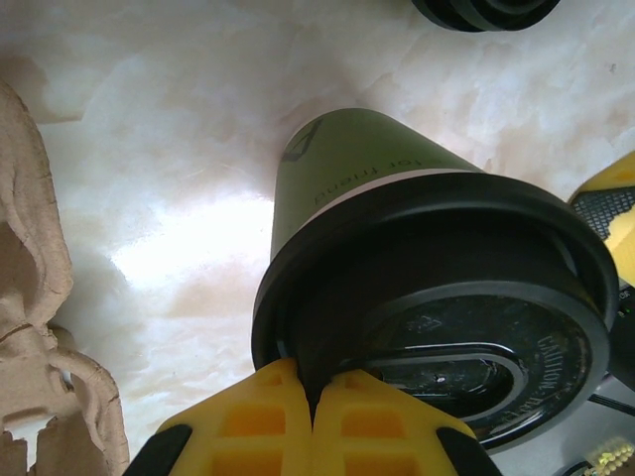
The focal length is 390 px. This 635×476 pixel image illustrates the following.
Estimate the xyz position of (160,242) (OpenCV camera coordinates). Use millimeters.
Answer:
(-71, 1, 183)

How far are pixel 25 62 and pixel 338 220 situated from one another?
0.13 metres

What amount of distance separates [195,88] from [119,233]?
7.2 cm

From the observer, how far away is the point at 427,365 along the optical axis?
0.302 ft

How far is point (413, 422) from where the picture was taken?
0.07 m

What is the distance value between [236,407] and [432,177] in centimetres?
5.8

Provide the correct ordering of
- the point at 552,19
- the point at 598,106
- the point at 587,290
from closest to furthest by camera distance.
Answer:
the point at 587,290
the point at 552,19
the point at 598,106

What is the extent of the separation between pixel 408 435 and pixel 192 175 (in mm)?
144

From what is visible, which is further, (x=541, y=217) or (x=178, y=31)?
(x=178, y=31)

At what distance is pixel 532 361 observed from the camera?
90mm

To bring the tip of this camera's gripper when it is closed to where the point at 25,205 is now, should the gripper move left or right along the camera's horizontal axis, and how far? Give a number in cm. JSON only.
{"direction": "left", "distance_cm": 8.5}

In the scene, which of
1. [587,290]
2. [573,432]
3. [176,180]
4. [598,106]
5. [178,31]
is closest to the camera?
[587,290]

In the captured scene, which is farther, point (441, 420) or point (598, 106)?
point (598, 106)

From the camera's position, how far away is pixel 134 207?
171mm

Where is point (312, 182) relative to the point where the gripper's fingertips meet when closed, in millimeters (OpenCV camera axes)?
(0, -50, 15)

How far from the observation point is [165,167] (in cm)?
16.8

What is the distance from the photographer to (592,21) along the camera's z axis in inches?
8.21

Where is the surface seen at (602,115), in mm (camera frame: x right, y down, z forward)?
(186, -80, 245)

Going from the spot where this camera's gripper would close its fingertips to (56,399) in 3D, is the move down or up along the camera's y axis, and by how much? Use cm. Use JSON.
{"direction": "down", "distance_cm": 4.7}

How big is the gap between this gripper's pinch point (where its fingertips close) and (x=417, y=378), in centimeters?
2.5

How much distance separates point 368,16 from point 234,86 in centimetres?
6.6

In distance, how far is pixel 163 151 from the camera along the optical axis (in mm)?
164

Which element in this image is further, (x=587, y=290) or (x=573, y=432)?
(x=573, y=432)

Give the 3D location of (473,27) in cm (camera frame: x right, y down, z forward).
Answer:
(6.6, -8.6, 15.5)

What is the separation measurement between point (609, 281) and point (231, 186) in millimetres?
146

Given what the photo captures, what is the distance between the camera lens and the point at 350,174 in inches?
3.89

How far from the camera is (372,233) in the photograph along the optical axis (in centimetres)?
7.7
